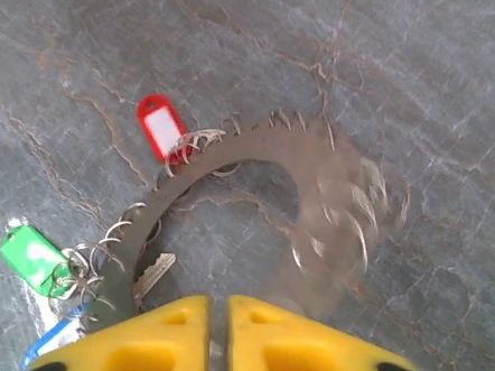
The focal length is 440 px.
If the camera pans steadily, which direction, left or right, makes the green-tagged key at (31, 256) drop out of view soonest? Right
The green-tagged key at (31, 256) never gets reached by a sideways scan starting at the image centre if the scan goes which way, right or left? Right
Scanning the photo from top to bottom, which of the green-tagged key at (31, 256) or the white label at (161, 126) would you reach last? The green-tagged key
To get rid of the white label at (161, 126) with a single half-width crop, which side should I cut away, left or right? Left
